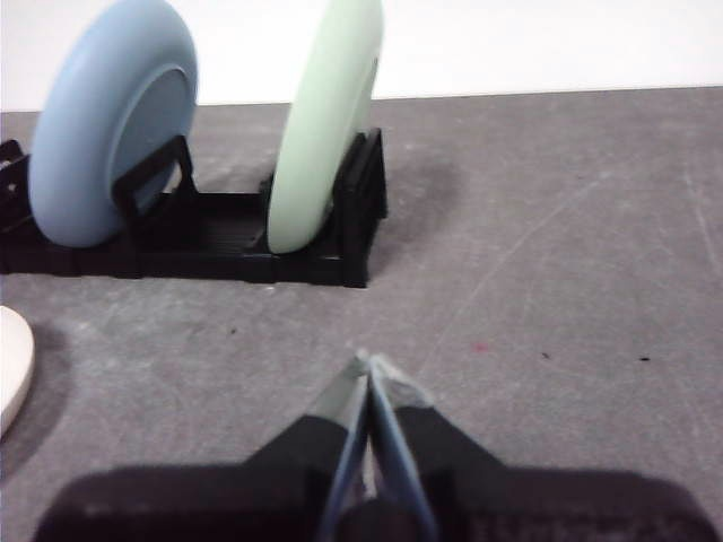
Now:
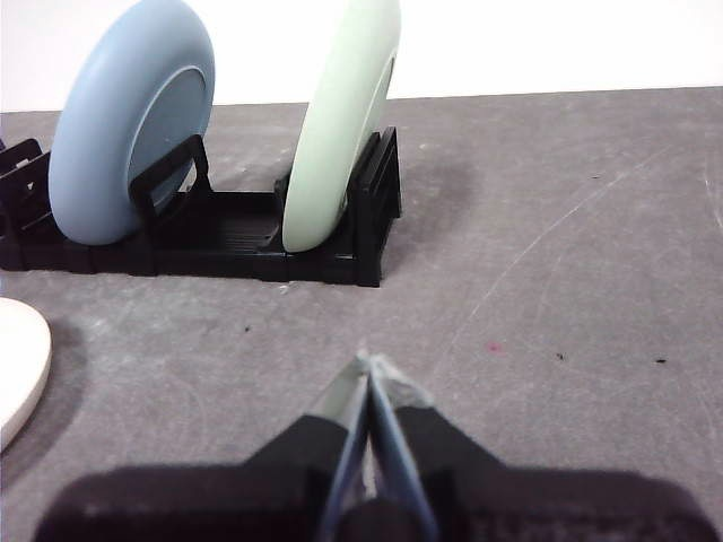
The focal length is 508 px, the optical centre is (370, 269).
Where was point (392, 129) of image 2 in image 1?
[377, 129]
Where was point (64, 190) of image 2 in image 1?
[46, 191]
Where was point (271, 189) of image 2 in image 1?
[256, 190]
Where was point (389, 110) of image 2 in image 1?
[373, 110]
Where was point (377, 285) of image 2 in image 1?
[364, 285]
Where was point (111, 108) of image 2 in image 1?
[93, 109]
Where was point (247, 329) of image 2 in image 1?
[234, 331]
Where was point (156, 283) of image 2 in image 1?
[141, 286]
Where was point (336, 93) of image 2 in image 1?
[321, 94]
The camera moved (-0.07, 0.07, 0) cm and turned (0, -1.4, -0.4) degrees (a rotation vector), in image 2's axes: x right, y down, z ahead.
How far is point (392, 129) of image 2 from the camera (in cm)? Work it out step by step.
Match in image 1: (377, 129)
Lens distortion: small
Without the rotation = (377, 129) rotated by (0, 1.4, 0.4) degrees = (390, 129)
Disparity in x = 390 - 392 = -2 px, too small to triangulate
Estimated depth ≈ 41.1 cm
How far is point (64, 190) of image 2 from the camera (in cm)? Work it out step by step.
Match in image 1: (46, 191)
Lens distortion: small
Without the rotation = (46, 191) rotated by (0, 1.4, 0.4) degrees = (64, 190)
Disparity in x = 64 - 64 = 0 px, too small to triangulate
Estimated depth ≈ 32.1 cm
